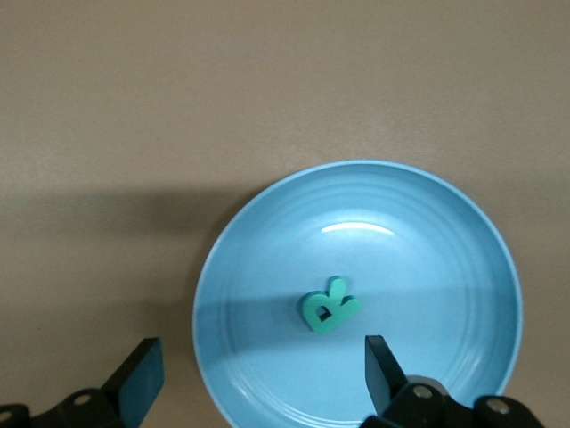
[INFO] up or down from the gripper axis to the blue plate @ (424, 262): Up
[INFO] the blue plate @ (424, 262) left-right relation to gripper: Right
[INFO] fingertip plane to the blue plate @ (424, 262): 6.0 cm
